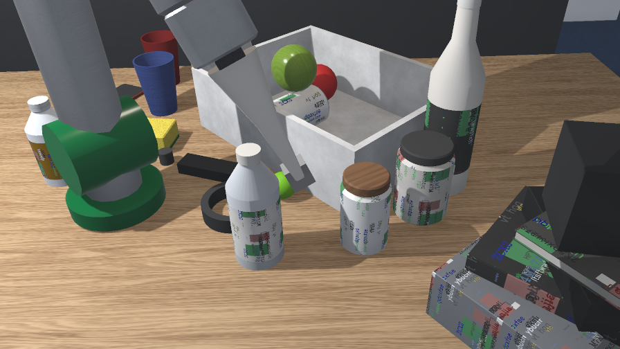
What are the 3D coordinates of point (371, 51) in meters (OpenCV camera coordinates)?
(0.118, -0.236, 0.981)

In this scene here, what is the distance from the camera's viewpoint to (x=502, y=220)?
23.83 inches

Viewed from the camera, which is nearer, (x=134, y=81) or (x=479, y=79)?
(x=479, y=79)

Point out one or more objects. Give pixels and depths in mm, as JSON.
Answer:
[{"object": "jar", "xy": [423, 177], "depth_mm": 686}, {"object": "bottle", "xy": [254, 210], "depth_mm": 619}, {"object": "block", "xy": [206, 167], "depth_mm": 842}]

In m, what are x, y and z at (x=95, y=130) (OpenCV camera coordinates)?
(-0.289, -0.059, 0.686)

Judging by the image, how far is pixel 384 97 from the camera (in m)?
1.006

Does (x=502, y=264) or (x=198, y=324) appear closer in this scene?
(x=502, y=264)

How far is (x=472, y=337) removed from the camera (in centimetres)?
56.3

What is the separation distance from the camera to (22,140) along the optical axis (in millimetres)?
968

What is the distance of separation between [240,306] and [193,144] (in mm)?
400

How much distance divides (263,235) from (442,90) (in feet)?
1.029

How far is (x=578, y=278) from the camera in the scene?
47.4cm

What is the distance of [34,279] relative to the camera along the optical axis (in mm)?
676

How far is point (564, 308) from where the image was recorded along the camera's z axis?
1.671 feet

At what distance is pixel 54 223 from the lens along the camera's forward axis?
76.8cm

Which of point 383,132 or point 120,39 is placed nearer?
point 383,132

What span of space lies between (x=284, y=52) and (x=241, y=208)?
1.214 feet

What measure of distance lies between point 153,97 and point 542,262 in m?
0.756
